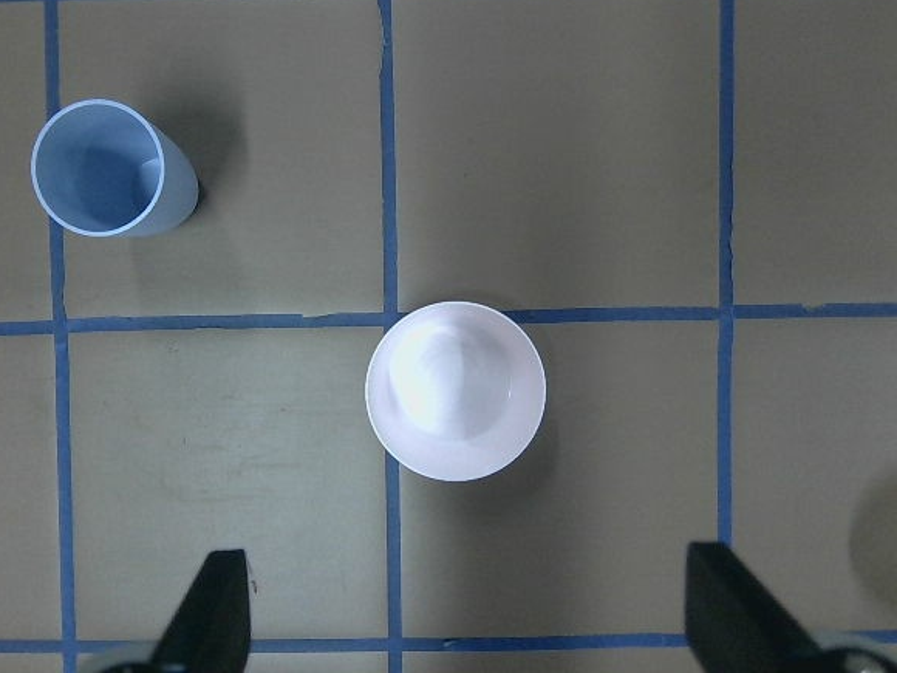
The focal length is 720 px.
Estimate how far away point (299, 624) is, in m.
0.528
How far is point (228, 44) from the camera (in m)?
0.507
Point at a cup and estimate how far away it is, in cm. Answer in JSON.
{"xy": [109, 177], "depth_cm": 49.7}
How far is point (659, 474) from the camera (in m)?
0.519
